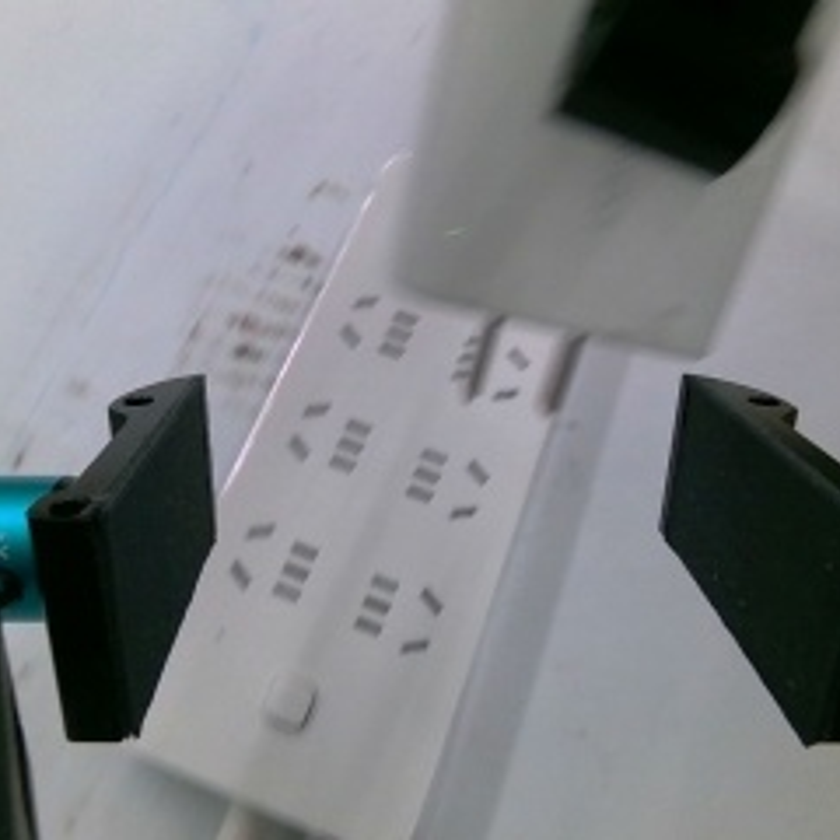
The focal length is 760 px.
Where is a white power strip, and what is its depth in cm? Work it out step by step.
Position in the image: (372, 502)
Edges: (242, 460), (504, 548)
Span in pixels = √((504 - 242)² + (548 - 460)²) = 276 px
Actual span ≈ 8.2 cm
Depth = focal length · actual span / span in pixels = 760 · 8.2 / 276 = 22.6 cm
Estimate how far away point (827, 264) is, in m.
0.30
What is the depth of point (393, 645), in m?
0.21
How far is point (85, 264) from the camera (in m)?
0.29
